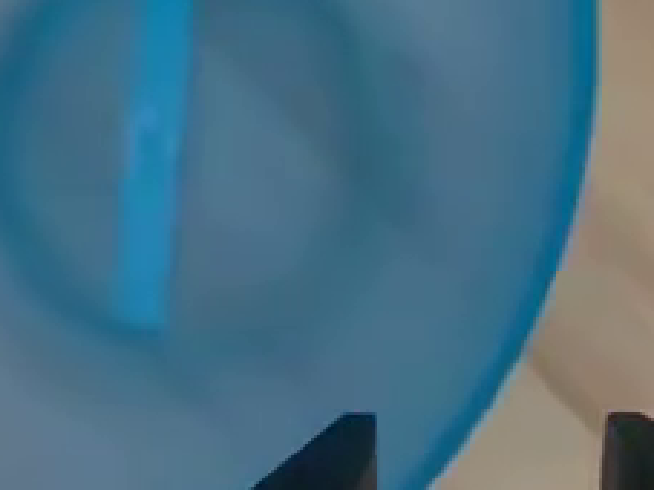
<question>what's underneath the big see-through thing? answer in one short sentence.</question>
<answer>a light tan surface is underneath it.</answer>
<question>Along the viewing direction, how far away is the blue bowl at (21, 139)? Answer in cm.</question>
<answer>21.3</answer>
<question>Can you tell how far the surface at (136, 87) is from the camera? Answer in cm.</question>
<answer>20.7</answer>
<question>Depth estimate for the surface at (108, 24), please. Answer in cm.</question>
<answer>21.0</answer>
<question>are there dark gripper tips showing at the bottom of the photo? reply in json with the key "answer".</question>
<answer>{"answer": "yes"}</answer>
<question>Measure the straight-line distance from the blue bowl at (21, 139) to the surface at (413, 154). Answer in cm.</question>
<answer>8.8</answer>
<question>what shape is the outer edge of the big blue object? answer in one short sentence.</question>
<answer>its outer edge is curved, like part of a circle.</answer>
